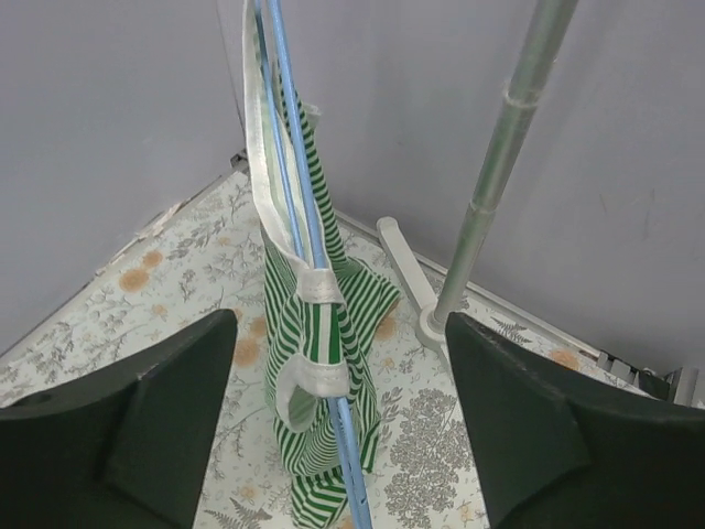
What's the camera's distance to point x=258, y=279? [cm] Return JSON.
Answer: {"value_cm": 61.7}
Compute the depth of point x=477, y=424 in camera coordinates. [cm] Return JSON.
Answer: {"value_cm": 11.5}
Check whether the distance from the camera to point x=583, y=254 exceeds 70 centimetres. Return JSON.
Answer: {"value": false}
